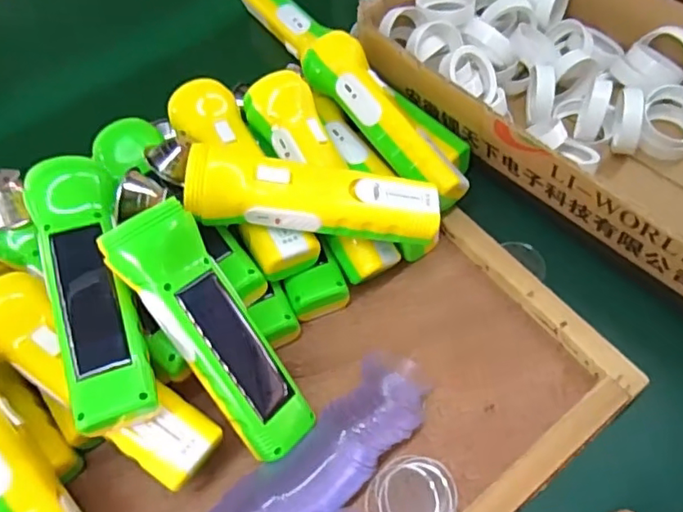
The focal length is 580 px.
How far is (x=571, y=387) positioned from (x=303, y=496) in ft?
0.623

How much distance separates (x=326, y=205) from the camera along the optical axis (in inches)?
14.56

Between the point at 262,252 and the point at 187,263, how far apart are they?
63mm

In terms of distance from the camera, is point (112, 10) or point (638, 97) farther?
point (112, 10)

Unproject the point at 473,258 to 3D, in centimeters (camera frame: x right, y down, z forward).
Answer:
(10.1, 0.2, 43.4)

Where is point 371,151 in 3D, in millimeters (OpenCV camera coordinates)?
(25, -82, 451)

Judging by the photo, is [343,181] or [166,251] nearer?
[166,251]

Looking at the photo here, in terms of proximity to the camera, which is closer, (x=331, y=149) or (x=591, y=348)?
(x=591, y=348)

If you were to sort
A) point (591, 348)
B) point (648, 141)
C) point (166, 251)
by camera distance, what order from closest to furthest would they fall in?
1. point (166, 251)
2. point (591, 348)
3. point (648, 141)

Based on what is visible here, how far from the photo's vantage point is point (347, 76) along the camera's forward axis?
44.6 centimetres

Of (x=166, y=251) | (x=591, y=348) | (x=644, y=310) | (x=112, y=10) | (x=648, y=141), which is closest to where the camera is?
(x=166, y=251)

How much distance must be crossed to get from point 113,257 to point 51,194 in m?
0.074

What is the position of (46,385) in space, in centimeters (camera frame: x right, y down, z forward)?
(-17.1, 7.6, 35.0)

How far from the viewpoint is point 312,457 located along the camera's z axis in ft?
1.127

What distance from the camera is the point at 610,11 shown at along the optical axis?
20.99 inches

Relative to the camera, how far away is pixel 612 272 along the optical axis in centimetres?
43.8

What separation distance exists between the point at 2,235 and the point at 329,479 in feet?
0.862

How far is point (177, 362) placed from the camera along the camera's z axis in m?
0.355

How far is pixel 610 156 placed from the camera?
1.593 feet

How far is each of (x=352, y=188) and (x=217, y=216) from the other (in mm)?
87

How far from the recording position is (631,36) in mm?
532

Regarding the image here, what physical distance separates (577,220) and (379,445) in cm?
22.0

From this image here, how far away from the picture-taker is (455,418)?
0.379 metres
